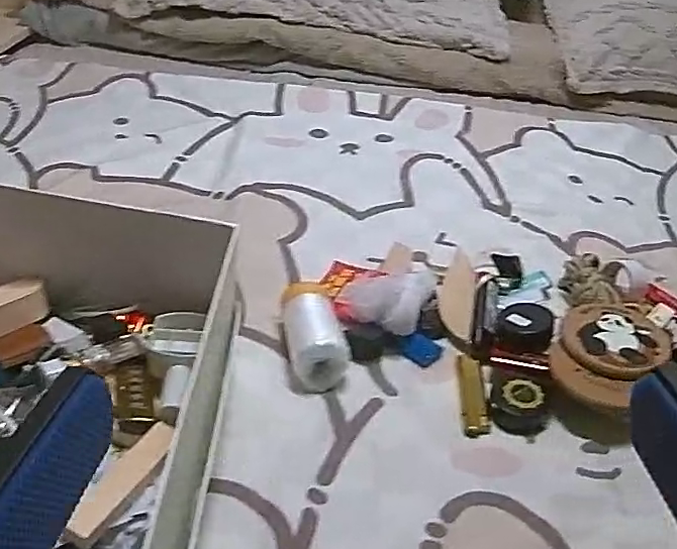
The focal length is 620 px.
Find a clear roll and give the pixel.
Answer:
(313, 330)

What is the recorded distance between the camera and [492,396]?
17.94 inches

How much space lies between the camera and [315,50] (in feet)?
3.098

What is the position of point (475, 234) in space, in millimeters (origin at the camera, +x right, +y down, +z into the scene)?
(145, -41, 649)

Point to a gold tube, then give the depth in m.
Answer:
(473, 396), 0.463 m

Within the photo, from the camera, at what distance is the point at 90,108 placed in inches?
30.97

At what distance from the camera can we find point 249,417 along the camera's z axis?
439 millimetres

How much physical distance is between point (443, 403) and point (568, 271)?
209 millimetres

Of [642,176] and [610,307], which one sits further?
[642,176]

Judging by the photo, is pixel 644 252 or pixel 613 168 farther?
pixel 613 168

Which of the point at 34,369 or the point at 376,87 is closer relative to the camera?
the point at 34,369

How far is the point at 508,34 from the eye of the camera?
1001 mm

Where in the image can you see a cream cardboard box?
[182,391]

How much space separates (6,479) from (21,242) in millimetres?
420

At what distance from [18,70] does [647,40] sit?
41.42 inches

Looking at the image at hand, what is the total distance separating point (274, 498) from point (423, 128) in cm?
58.5

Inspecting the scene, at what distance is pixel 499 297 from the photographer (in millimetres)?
546

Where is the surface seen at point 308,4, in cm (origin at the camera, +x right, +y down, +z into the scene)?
(-5.1, -43.4, 93.6)

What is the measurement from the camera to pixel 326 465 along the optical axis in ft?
1.339

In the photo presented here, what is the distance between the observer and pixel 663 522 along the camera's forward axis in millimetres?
366

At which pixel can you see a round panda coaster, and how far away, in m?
[609,340], 0.464 m
